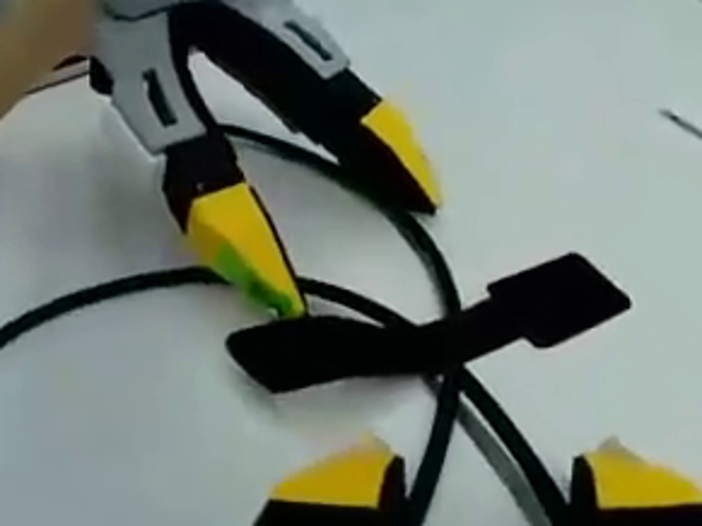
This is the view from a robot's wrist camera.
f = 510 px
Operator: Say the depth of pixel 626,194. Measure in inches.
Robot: 8.5 inches
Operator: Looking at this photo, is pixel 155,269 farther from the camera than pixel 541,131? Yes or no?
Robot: no
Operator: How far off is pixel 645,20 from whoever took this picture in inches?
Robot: 20.1 inches
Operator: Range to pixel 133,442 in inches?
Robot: 5.4 inches
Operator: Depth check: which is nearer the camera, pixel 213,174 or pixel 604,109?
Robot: pixel 213,174
